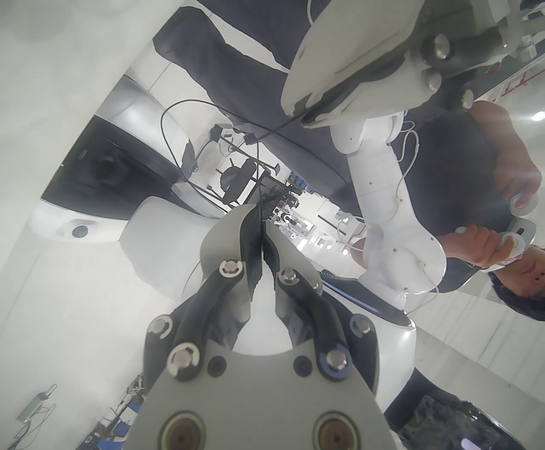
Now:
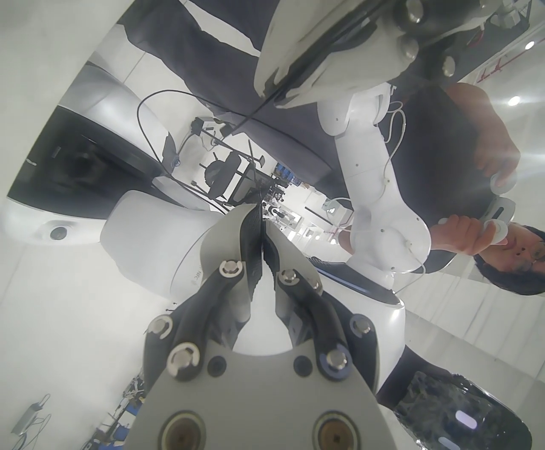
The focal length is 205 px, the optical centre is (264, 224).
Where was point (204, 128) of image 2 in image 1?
[222, 135]
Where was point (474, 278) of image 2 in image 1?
[492, 299]
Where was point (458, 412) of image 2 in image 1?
[464, 440]
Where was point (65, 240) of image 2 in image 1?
[85, 238]
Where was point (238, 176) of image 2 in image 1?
[253, 182]
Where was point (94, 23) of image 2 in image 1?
[128, 44]
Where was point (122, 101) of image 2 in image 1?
[147, 109]
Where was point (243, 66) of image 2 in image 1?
[264, 79]
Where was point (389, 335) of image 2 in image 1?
[398, 356]
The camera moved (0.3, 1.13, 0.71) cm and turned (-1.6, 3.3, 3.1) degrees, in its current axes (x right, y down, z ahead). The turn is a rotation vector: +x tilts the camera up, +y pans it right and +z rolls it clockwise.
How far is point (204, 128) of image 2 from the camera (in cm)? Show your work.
In image 1: (222, 135)
Lens distortion: small
Without the rotation = (222, 135) rotated by (1.6, -3.3, -3.1) degrees = (204, 130)
Shift in y = 130 - 128 = 2 px, too small to triangulate
Depth by eye: about 165.1 cm
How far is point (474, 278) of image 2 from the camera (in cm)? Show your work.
In image 1: (492, 299)
Lens distortion: too large to triangulate
Depth by eye: about 383.4 cm
